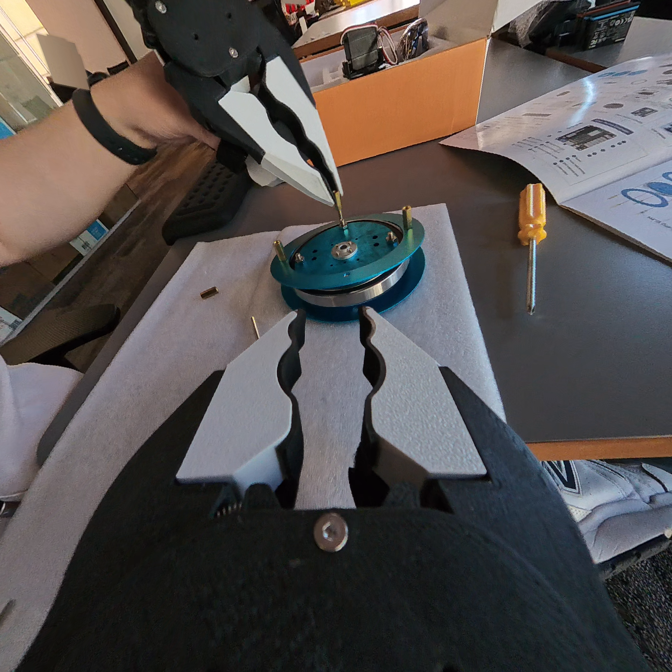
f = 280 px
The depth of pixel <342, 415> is sixteen centimetres.
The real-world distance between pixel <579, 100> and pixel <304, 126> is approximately thirty-two centimetres.
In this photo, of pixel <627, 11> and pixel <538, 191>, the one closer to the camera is pixel <538, 191>.
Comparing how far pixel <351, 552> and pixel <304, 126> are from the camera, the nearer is pixel <351, 552>.
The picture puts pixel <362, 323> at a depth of thirteen centimetres.
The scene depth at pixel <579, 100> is thirty-one centimetres.
